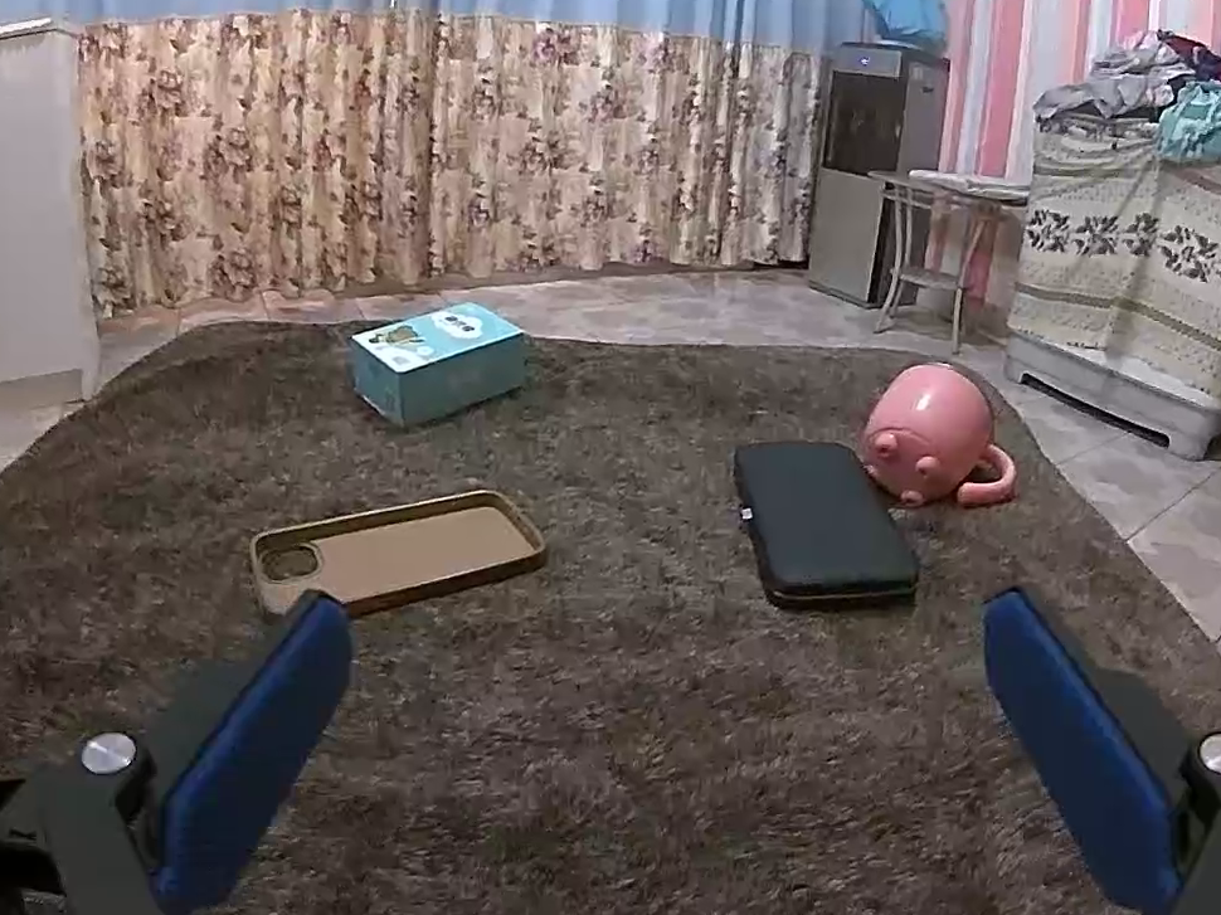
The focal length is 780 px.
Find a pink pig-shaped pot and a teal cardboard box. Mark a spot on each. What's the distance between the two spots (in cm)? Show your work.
Pink pig-shaped pot: at (933, 446), depth ≈ 45.2 cm
Teal cardboard box: at (438, 361), depth ≈ 51.1 cm
Gap across the image ≈ 32.0 cm
Depth gap = 51.1 − 45.2 = 5.9 cm
Total distance = √(gap across the image² + depth gap²) = √(32.0² + 5.9²) = 32.5 cm
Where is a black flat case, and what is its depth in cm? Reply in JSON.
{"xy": [826, 527], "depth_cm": 41.0}
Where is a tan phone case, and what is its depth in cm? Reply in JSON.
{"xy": [398, 553], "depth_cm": 38.0}
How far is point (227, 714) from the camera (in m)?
0.074
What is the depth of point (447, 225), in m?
2.553
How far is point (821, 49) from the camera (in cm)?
299.8
